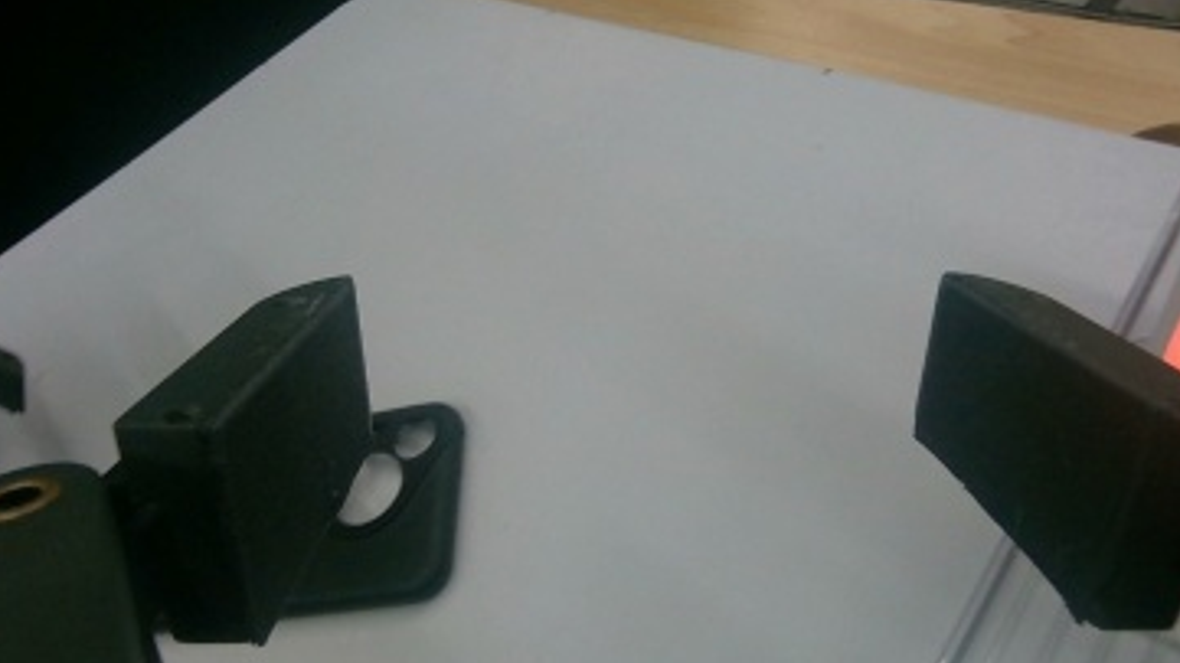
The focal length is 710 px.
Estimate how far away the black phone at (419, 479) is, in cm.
24.6
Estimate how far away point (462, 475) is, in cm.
27.0
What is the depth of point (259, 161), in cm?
45.4
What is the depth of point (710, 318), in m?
0.28
